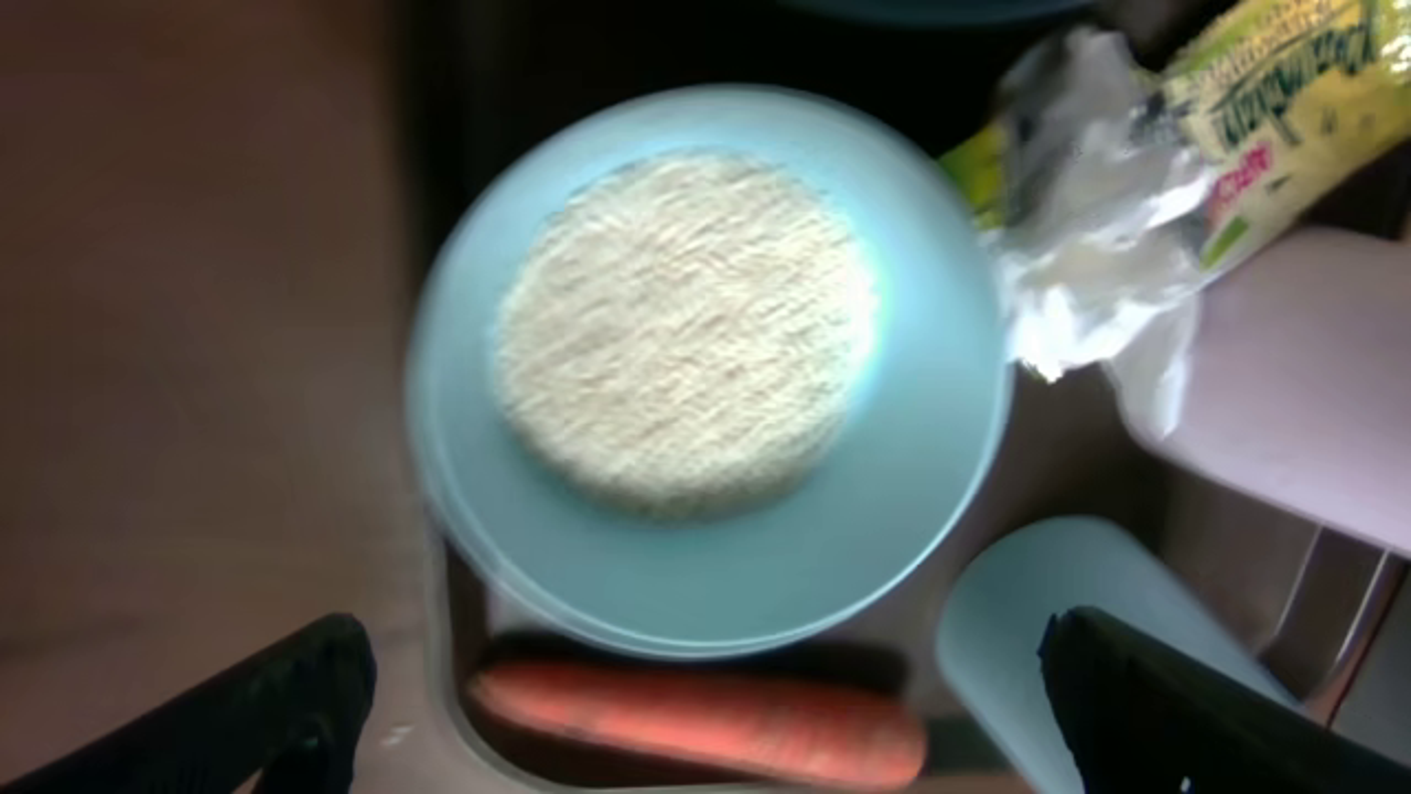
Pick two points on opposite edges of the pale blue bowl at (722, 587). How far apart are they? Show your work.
True size ≈ 11.8 cm
Edge pixels: (637, 100), (773, 645)
Size in pixels = √((773 − 637)² + (645 − 100)²) = 562 px
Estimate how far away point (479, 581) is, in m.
0.20
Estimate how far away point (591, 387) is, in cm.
16.8
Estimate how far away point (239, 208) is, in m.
0.16
